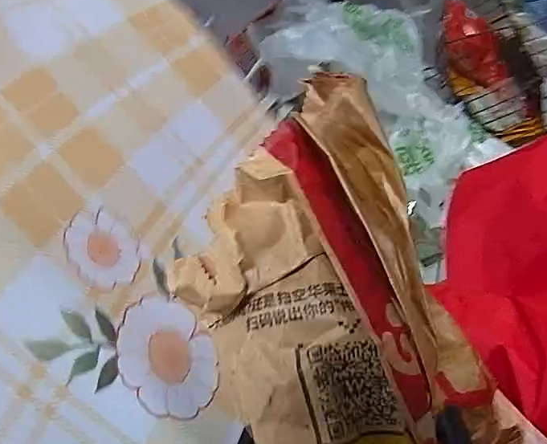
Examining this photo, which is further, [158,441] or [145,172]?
[145,172]

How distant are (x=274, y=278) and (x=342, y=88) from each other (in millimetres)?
50

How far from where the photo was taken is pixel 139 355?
138mm

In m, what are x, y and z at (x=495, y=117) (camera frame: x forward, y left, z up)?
(0.959, -0.458, 0.234)

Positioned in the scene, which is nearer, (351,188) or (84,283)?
(351,188)

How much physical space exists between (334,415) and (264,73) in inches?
32.66

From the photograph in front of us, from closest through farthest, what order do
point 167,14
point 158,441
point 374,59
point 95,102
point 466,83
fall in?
point 158,441
point 95,102
point 167,14
point 374,59
point 466,83

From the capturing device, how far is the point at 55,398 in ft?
0.38

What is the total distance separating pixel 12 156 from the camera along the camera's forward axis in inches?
5.29

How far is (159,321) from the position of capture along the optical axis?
14.9 centimetres

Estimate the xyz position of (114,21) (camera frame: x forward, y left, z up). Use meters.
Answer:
(0.188, 0.068, 0.084)

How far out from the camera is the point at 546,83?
2.864ft

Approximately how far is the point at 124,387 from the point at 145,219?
0.185 feet

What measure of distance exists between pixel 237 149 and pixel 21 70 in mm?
98

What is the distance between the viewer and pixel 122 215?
15.6 centimetres

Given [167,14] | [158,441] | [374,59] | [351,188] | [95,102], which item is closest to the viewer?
[351,188]

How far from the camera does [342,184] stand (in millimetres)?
103

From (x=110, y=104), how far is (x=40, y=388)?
10.1cm

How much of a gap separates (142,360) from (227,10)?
1225mm

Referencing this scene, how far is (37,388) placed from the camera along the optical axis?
0.368ft

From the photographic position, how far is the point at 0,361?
108mm

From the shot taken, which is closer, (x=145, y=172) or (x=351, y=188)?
(x=351, y=188)

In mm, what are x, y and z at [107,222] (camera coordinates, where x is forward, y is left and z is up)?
(150, 53, 1)
